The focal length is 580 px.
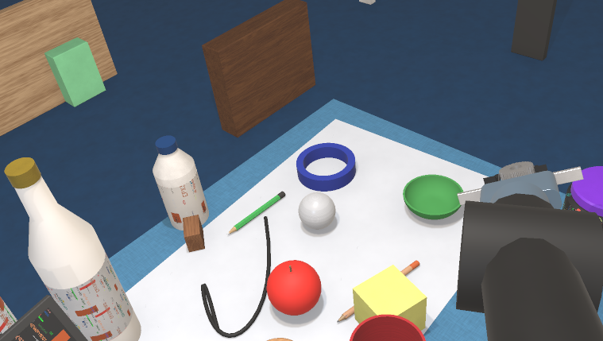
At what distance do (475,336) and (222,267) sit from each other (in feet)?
1.191

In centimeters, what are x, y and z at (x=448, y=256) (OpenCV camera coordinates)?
(20.8, 12.2, 82.5)

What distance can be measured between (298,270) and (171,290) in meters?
0.206

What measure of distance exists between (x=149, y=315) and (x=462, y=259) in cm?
50.3

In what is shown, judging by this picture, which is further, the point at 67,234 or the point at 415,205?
the point at 415,205

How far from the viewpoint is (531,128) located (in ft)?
7.821

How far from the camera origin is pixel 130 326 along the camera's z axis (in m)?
0.750

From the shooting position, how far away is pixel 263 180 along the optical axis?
39.21 inches

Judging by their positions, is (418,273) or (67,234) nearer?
(67,234)

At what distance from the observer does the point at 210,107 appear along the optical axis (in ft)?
9.069

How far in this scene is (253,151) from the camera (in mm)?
2468

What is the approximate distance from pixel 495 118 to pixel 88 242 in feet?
6.950

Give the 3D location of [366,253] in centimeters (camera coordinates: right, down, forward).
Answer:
(9.5, 12.1, 84.5)

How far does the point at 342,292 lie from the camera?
79.6cm

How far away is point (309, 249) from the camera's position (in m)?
0.862

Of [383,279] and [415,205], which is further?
[415,205]

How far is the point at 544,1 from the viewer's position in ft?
8.501
